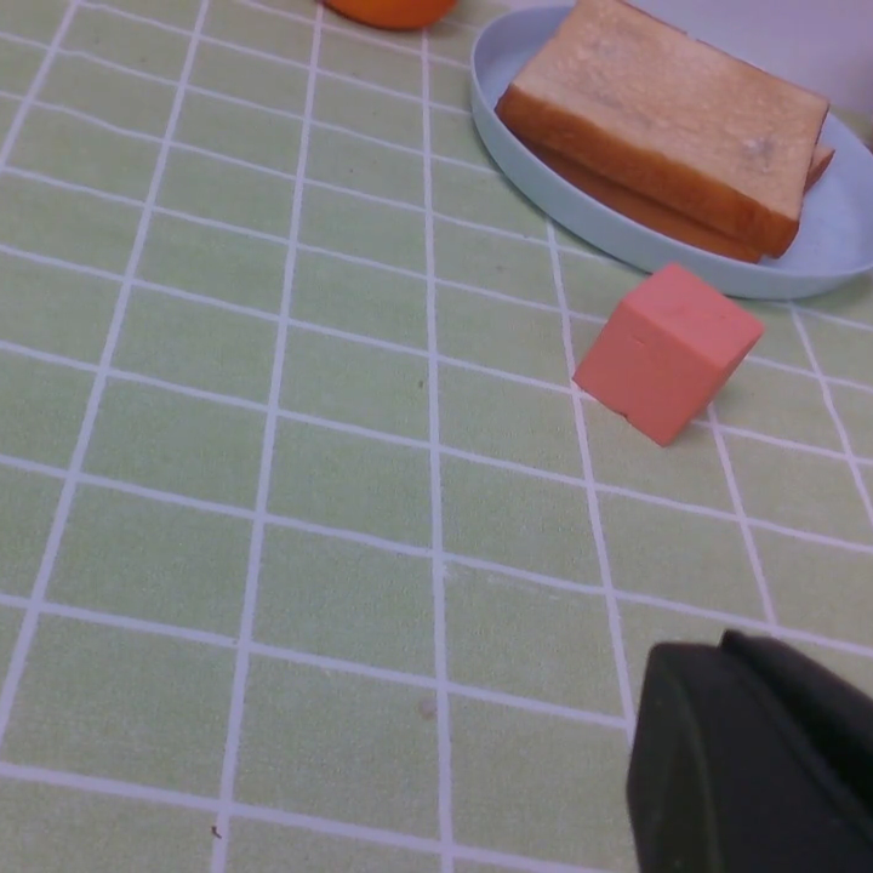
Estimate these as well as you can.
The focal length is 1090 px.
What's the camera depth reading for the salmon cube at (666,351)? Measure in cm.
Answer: It's 31.1 cm away.
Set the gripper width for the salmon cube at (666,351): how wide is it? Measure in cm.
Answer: My estimate is 3.6 cm.
